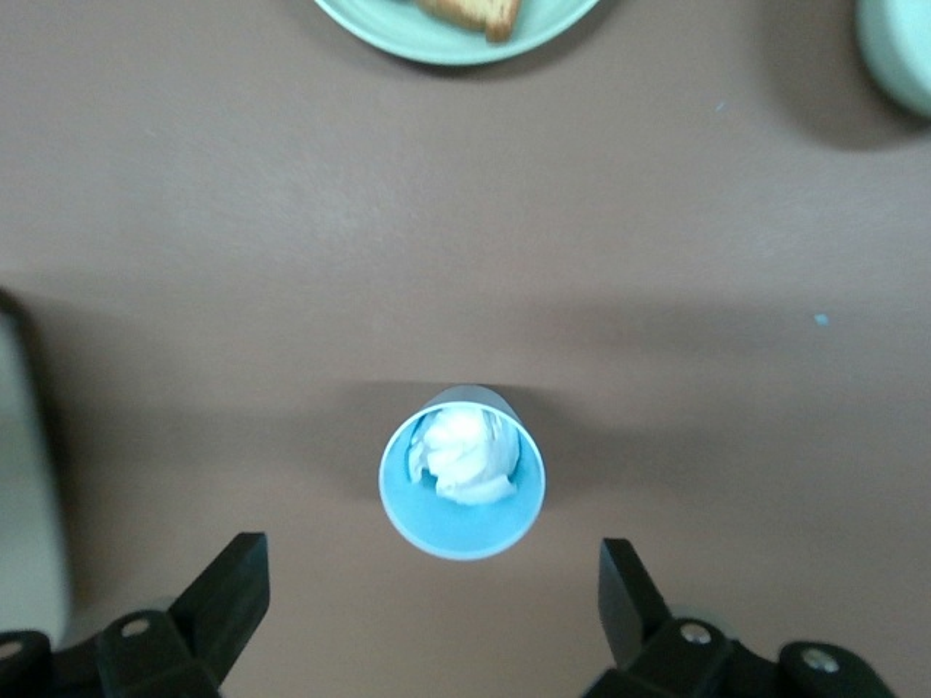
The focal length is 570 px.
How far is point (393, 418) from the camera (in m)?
0.34
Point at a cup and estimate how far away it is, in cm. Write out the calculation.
Position in the image: (447, 530)
Opposite edges: (413, 415), (511, 545)
Apparent span = √((511 - 413)² + (545 - 415)²) = 163 px
Physical span ≈ 8.7 cm
Depth = focal length × physical span / apparent span = 570 × 8.7 / 163 = 30.4 cm
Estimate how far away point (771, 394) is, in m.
0.33
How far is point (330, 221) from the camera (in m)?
0.32
